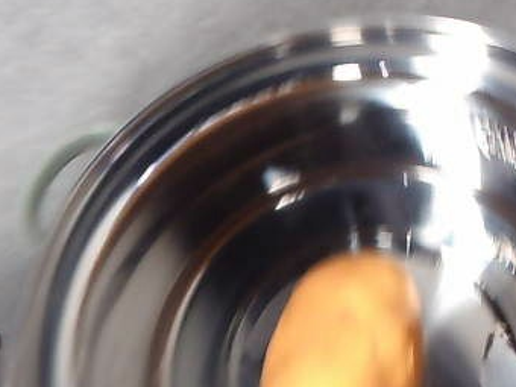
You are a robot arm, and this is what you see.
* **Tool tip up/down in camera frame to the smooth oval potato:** down
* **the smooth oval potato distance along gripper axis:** 9.5 cm
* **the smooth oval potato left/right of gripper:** right
